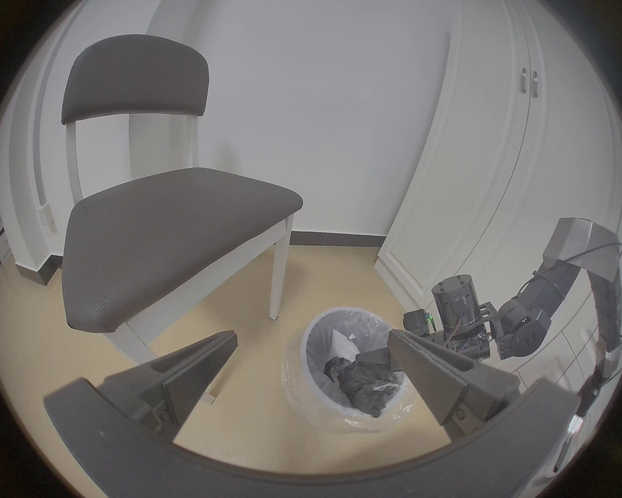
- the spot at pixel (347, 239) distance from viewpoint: 41 inches
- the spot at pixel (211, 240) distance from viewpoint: 6 inches
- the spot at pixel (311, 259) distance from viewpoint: 35 inches
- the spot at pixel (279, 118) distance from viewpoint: 23 inches
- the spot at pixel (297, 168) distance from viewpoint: 28 inches
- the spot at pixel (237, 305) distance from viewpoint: 22 inches
